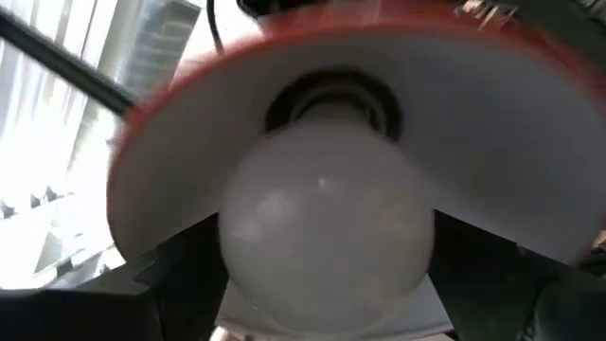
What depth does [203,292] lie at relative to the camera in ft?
0.251

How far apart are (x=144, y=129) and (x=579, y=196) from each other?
0.329 feet

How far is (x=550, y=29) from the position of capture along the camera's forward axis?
372 millimetres

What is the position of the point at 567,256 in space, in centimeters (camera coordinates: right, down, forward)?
(7.0, 2.3, 8.1)

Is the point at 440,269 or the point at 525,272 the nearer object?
the point at 525,272

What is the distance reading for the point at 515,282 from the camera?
0.068 meters

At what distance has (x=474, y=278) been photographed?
0.266 ft

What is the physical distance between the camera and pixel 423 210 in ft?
0.234

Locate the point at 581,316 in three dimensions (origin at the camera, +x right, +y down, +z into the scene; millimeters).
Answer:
(49, 26, 54)

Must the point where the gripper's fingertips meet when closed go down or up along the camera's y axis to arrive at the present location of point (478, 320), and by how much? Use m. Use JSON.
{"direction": "down", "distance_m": 0.021}

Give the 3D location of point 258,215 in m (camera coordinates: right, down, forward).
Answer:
(-0.010, 0.010, 0.069)

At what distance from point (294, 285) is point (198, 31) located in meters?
3.645

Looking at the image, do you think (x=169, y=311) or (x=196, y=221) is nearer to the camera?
(x=169, y=311)

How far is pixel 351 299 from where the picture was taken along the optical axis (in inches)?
2.72

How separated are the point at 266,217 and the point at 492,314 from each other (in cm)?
6.0

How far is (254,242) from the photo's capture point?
0.070 meters

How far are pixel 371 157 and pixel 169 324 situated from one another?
55 mm

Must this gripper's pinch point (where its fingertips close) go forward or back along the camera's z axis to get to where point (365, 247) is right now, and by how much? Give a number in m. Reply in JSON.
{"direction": "back", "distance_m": 0.042}

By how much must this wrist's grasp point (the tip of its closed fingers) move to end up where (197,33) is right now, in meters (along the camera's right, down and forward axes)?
(-1.106, -1.461, 3.111)

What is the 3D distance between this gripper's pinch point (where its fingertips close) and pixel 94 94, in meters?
0.553

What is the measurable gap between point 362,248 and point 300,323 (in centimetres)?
2.3

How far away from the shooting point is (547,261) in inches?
2.72

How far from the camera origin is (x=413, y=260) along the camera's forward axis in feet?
0.227

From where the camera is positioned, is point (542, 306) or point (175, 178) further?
point (175, 178)

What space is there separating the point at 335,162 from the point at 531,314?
5.2 centimetres
